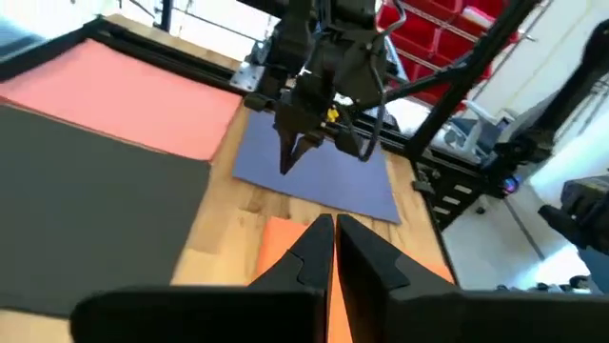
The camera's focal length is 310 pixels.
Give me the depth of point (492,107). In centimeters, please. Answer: About 293.5 centimeters.
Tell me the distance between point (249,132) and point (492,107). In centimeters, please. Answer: About 307.2 centimeters.
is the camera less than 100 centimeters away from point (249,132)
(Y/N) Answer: Y.
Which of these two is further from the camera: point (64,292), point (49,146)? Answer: Point (49,146).
